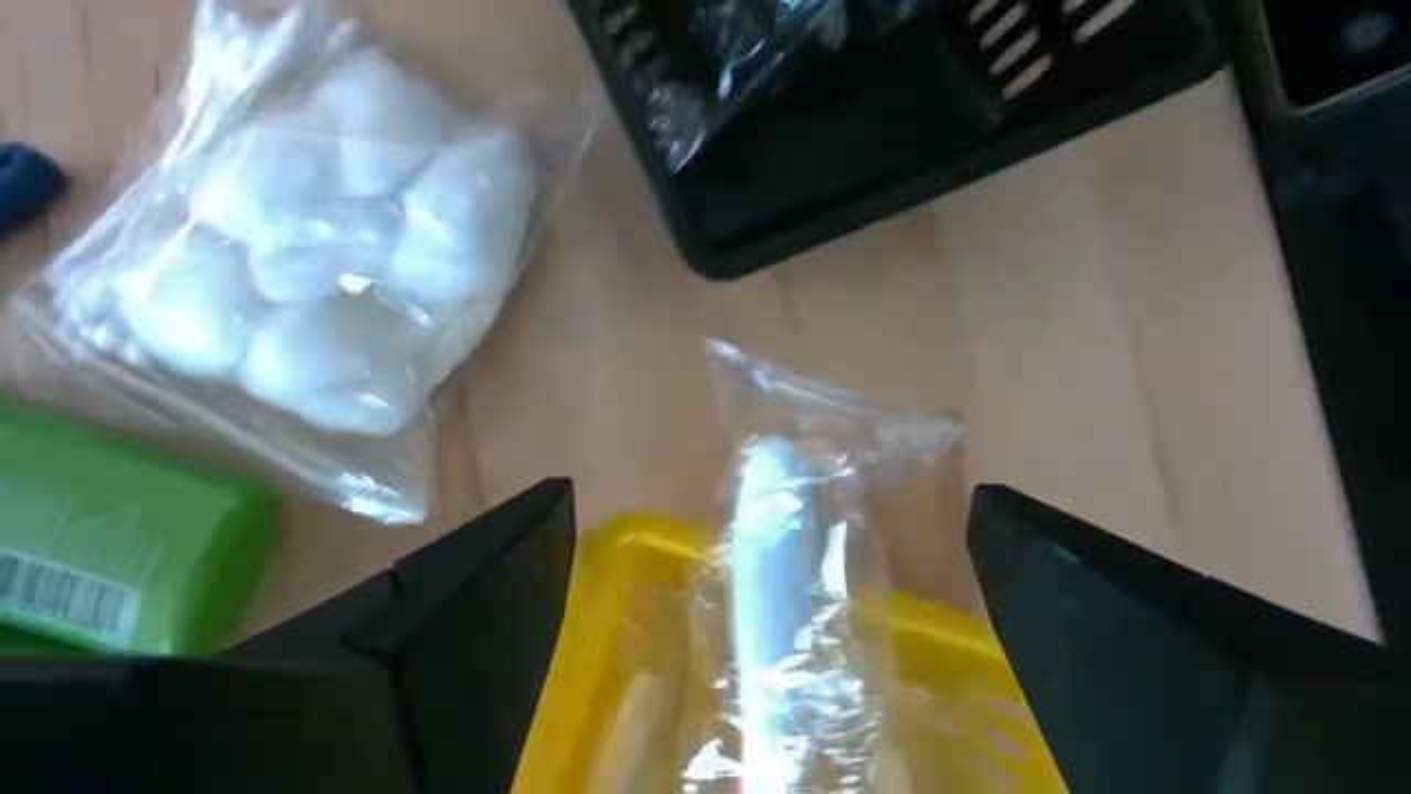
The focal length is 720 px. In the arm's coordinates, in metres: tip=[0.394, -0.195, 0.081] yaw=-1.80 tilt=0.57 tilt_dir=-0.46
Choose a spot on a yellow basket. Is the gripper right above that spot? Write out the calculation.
Yellow basket: pixel (640, 578)
Spot straight below the gripper: (715, 534)
Offset right in the picture ≈ -0.018 m
Offset up in the picture ≈ -0.009 m
Picture right, in the arm's axes = (cos(yaw), sin(yaw)) = (cos(-1.80), sin(-1.80)) = (-0.227, -0.974)
Picture up, in the arm's axes = (-sin(yaw), cos(yaw)) = (0.974, -0.227)
Move = offset right × picture right + offset up × picture up = -0.018 × (-0.227, -0.974) + (-0.009) × (0.974, -0.227) = (-0.005, 0.020) m
New position = tip + move = (0.394, -0.195) + (-0.005, 0.020) = (0.389, -0.175) m
Distance to move = √((-0.005)² + 0.020²) = 0.021 m
Lined up (within 0.02 m)? 0.021 ≥ 0.02, so no
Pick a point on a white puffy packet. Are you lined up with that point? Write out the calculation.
White puffy packet: pixel (309, 252)
Spot straight below the gripper: (715, 534)
Offset right in the picture ≈ -0.083 m
Offset up in the picture ≈ 0.052 m
Picture right, in the arm's axes = (cos(yaw), sin(yaw)) = (cos(-1.80), sin(-1.80)) = (-0.227, -0.974)
Picture up, in the arm's axes = (-sin(yaw), cos(yaw)) = (0.974, -0.227)
Move = offset right × picture right + offset up × picture up = -0.083 × (-0.227, -0.974) + 0.052 × (0.974, -0.227) = (0.069, 0.069) m
New position = tip + move = (0.394, -0.195) + (0.069, 0.069) = (0.463, -0.126) m
Distance to move = √(0.069² + 0.069²) = 0.098 m
Lined up (within 0.02 m)? 0.098 ≥ 0.02, so no
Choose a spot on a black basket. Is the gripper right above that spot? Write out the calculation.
Black basket: pixel (885, 89)
Spot straight below the gripper: (715, 534)
Offset right in the picture ≈ 0.034 m
Offset up in the picture ≈ 0.098 m
Picture right, in the arm's axes = (cos(yaw), sin(yaw)) = (cos(-1.80), sin(-1.80)) = (-0.227, -0.974)
Picture up, in the arm's axes = (-sin(yaw), cos(yaw)) = (0.974, -0.227)
Move = offset right × picture right + offset up × picture up = 0.034 × (-0.227, -0.974) + 0.098 × (0.974, -0.227) = (0.088, -0.055) m
New position = tip + move = (0.394, -0.195) + (0.088, -0.055) = (0.482, -0.250) m
Distance to move = √(0.088² + (-0.055)²) = 0.104 m
Lined up (within 0.02 m)? 0.104 ≥ 0.02, so no
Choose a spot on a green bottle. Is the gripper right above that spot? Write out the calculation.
Green bottle: pixel (111, 541)
Spot straight below the gripper: (715, 534)
Offset right in the picture ≈ -0.115 m
Offset up in the picture ≈ -0.002 m
Picture right, in the arm's axes = (cos(yaw), sin(yaw)) = (cos(-1.80), sin(-1.80)) = (-0.227, -0.974)
Picture up, in the arm's axes = (-sin(yaw), cos(yaw)) = (0.974, -0.227)
Move = offset right × picture right + offset up × picture up = -0.115 × (-0.227, -0.974) + (-0.002) × (0.974, -0.227) = (0.024, 0.112) m
New position = tip + move = (0.394, -0.195) + (0.024, 0.112) = (0.418, -0.083) m
Distance to move = √(0.024² + 0.112²) = 0.115 m
Lined up (within 0.02 m)? 0.115 ≥ 0.02, so no
